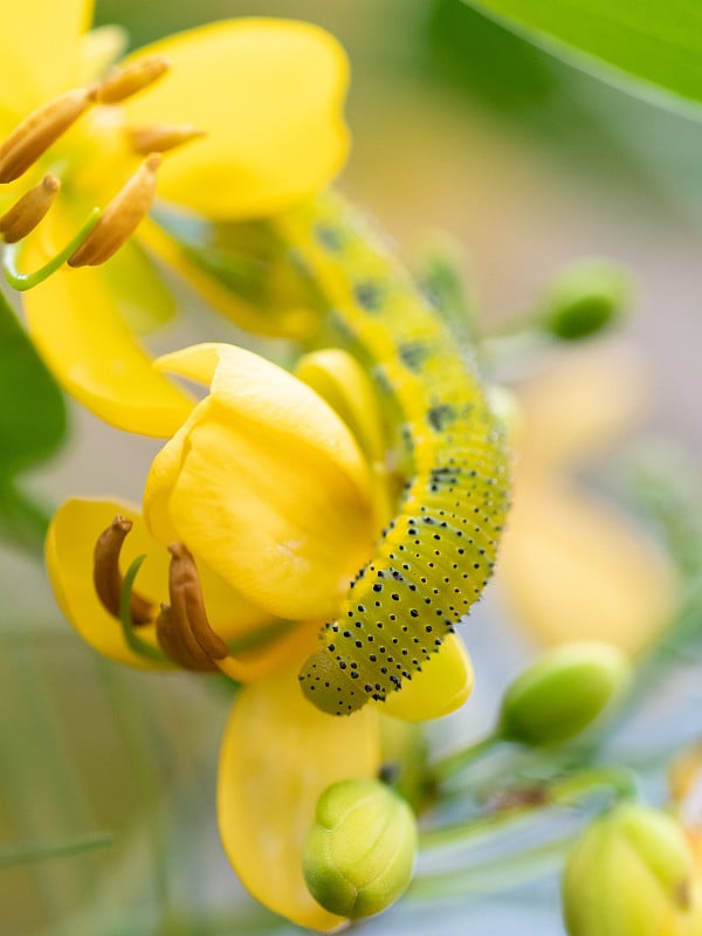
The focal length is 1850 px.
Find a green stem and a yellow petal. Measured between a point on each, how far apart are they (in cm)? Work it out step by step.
Green stem: pixel (532, 806), depth ≈ 12.8 cm
Yellow petal: pixel (263, 486), depth ≈ 10.8 cm
Difference across the image ≈ 2.8 cm
Depth difference = 12.8 − 10.8 = 2.0 cm
Distance = √(difference across the image² + depth difference²) = √(2.8² + 2.0²) = 3.4 cm
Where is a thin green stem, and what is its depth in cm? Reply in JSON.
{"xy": [493, 873], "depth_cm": 13.6}
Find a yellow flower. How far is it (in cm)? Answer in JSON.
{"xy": [253, 592], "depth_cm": 10.6}
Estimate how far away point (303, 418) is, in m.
0.107
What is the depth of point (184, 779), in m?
0.173
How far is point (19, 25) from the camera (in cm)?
12.2
